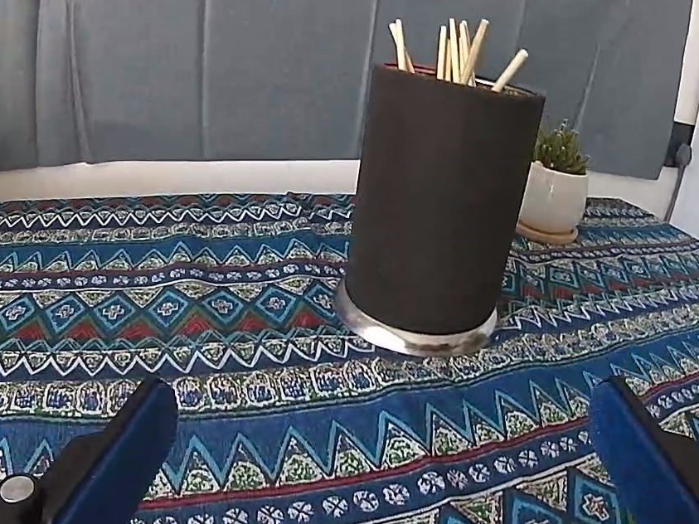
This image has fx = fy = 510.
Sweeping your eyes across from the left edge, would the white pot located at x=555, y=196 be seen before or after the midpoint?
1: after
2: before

1

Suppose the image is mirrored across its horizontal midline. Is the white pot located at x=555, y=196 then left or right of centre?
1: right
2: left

1

